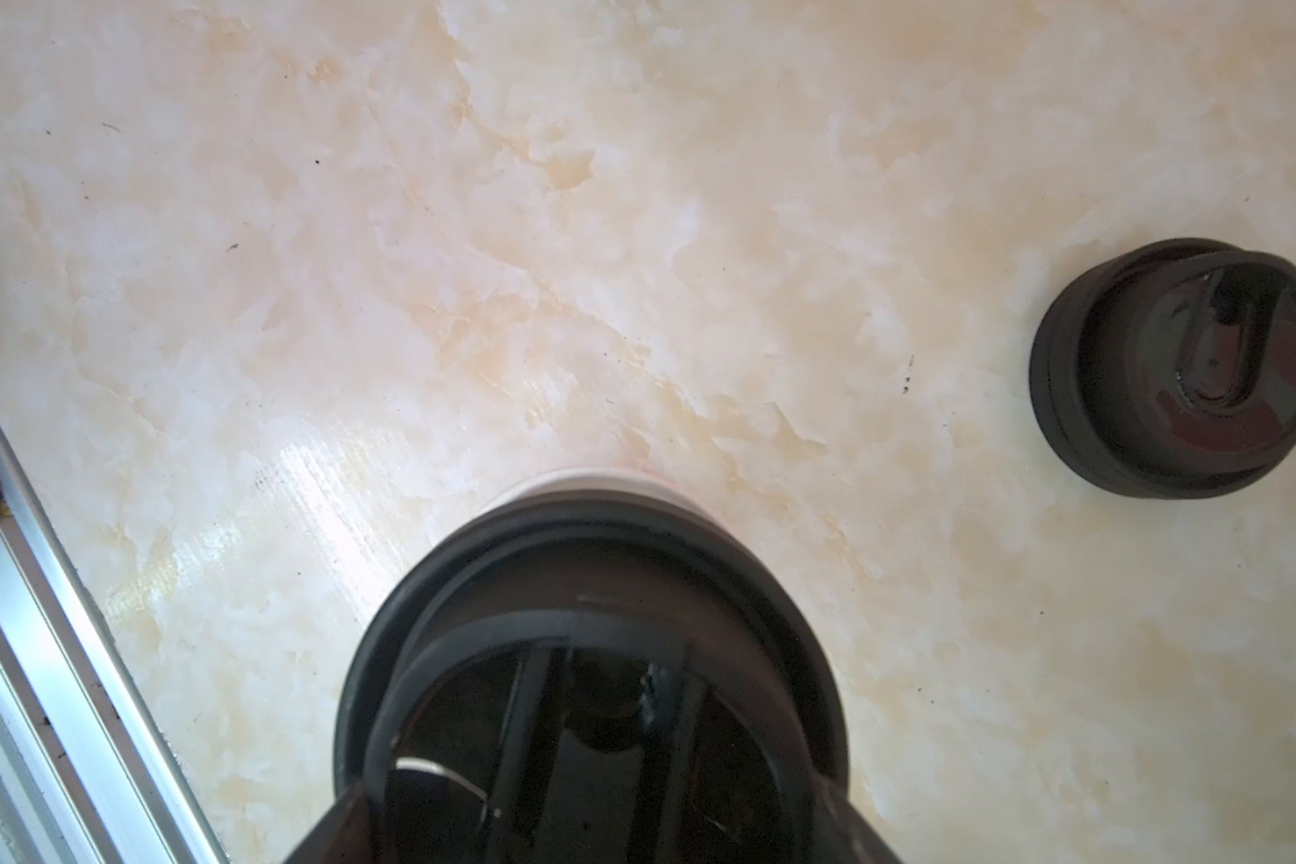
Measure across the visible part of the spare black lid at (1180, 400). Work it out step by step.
True size ≈ 9.0 cm
Opposite edges: (1180, 239), (1180, 499)
Apparent size = 499 − 239 = 260 px
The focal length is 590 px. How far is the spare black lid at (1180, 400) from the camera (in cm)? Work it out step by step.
Distance from the camera = focal length × true size ÷ apparent size = 590 × 9.0 ÷ 260 = 20.4 cm
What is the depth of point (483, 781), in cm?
8.6
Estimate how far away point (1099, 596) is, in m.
0.238
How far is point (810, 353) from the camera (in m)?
0.243
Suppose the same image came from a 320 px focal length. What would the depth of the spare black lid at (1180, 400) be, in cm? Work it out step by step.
Distance from the camera = focal length × true size ÷ apparent size = 320 × 9.0 ÷ 260 = 11.1 cm
